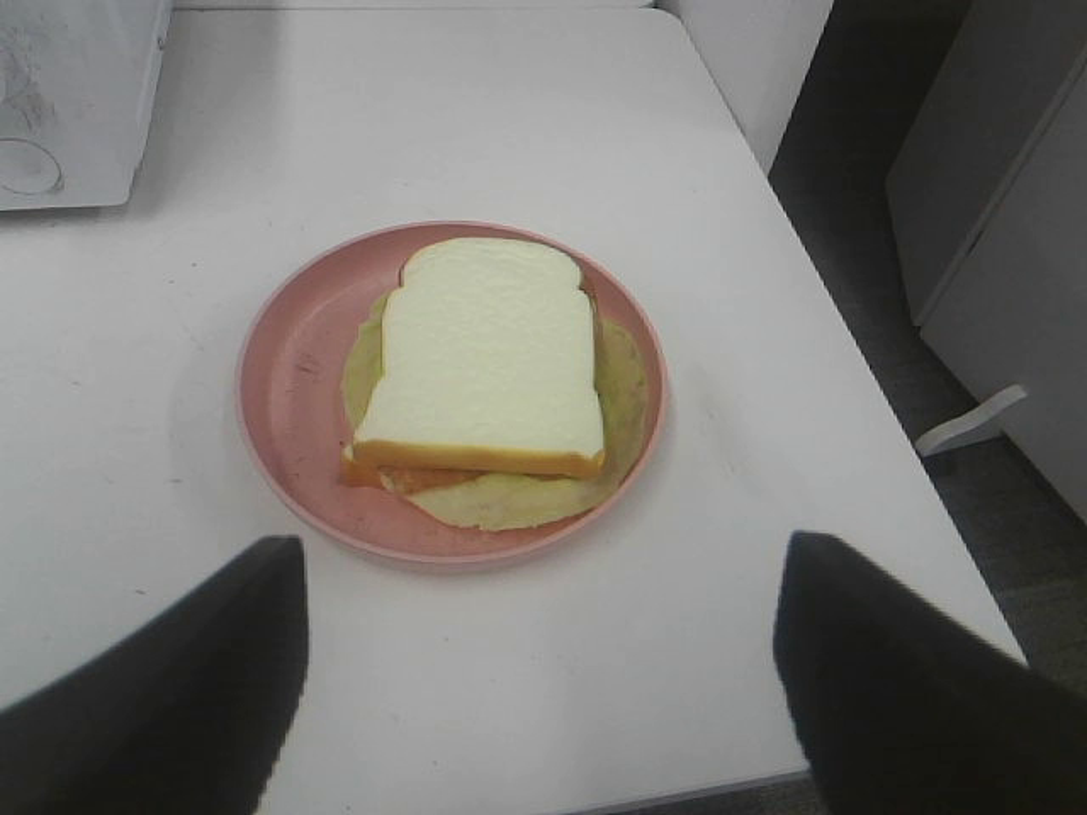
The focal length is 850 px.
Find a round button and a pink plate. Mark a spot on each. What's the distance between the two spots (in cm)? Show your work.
Round button: at (28, 165), depth ≈ 44.9 cm
Pink plate: at (299, 338), depth ≈ 43.7 cm
Difference across the image ≈ 17.1 cm
Depth difference = 44.9 − 43.7 = 1.2 cm
Distance = √(difference across the image² + depth difference²) = √(17.1² + 1.2²) = 17.1 cm
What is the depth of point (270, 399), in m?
0.41
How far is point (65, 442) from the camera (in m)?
0.40
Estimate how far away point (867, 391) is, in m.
0.47
